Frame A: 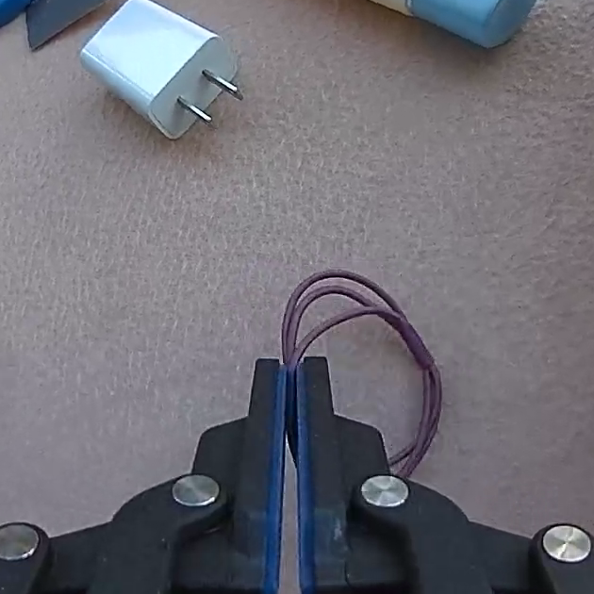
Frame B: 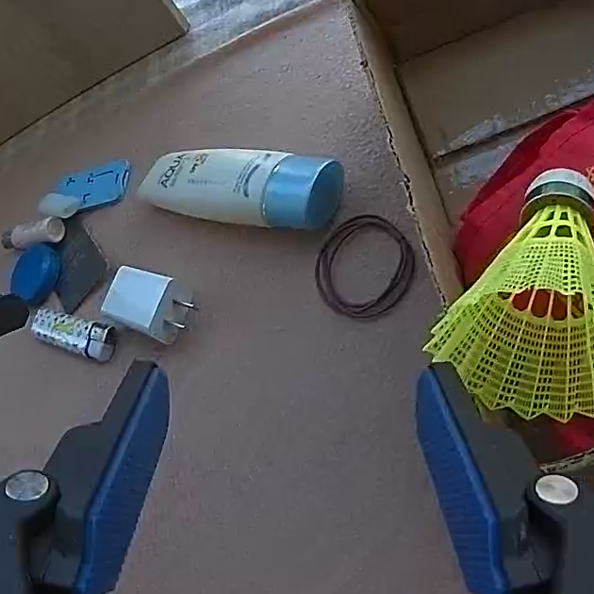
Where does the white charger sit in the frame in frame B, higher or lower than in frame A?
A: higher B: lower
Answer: B: lower
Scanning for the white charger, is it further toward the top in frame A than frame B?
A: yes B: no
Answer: A: yes
